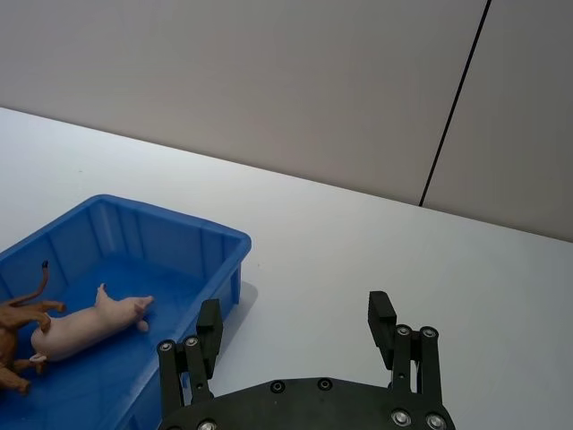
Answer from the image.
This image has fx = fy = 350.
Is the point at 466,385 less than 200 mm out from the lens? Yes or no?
No
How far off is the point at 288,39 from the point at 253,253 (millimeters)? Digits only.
292
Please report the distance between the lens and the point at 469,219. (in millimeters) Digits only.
505
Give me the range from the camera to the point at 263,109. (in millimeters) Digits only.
540
